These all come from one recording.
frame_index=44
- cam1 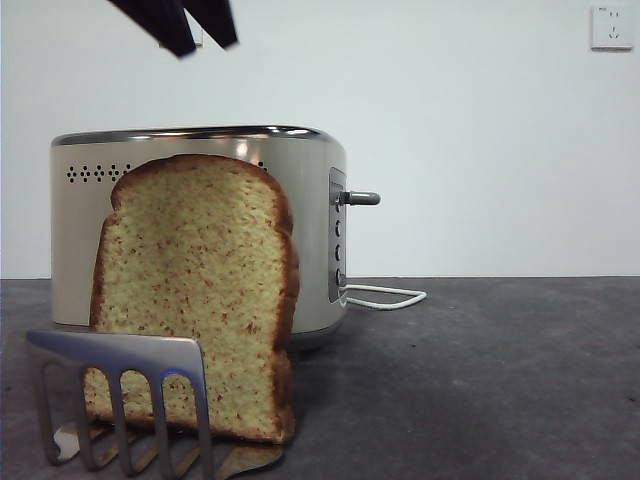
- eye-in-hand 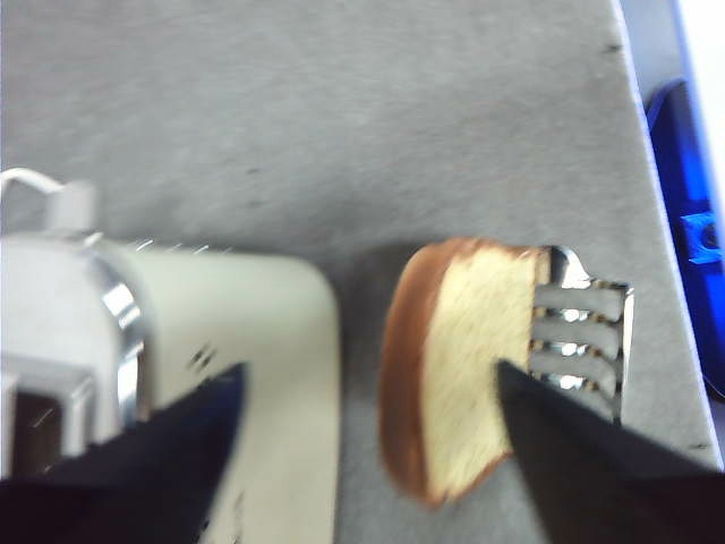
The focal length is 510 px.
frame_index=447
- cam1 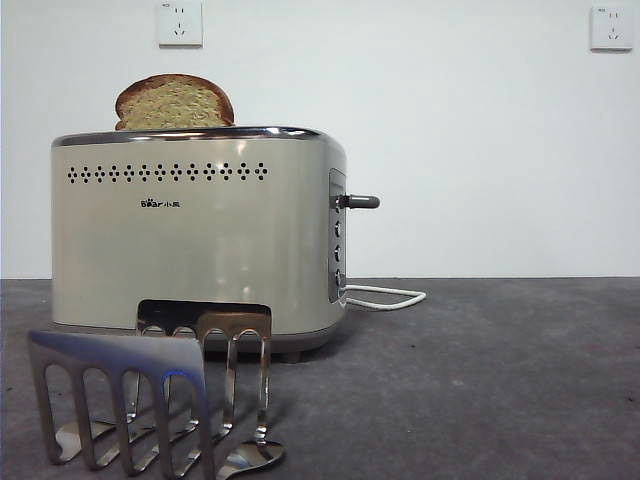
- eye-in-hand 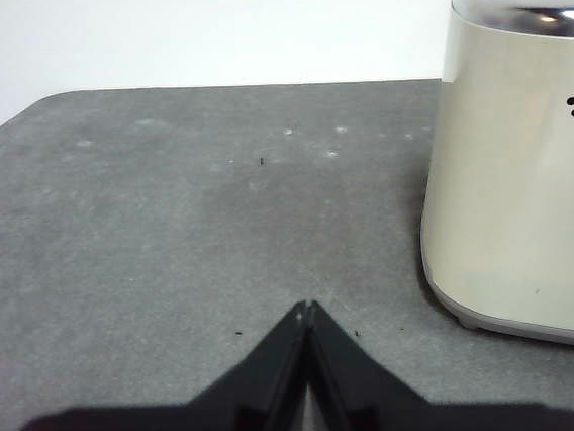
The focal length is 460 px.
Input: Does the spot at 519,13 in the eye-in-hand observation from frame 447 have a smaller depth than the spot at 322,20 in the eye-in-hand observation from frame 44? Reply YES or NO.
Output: YES
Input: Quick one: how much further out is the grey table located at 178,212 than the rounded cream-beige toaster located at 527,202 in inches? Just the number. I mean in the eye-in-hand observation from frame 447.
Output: 7.7
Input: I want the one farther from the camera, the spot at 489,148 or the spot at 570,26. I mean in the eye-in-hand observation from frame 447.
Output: spot at 489,148
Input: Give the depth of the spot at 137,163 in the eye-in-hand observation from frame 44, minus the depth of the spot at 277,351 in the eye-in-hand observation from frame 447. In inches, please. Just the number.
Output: 13.2
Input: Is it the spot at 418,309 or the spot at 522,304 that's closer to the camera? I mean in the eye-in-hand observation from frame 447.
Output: spot at 522,304
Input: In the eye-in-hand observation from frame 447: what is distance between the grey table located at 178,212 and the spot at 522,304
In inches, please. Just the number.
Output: 11.0
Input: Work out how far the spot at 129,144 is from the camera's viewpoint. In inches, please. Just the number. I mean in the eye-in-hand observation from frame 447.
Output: 21.2
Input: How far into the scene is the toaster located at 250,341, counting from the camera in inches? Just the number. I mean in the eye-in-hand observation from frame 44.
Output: 9.7
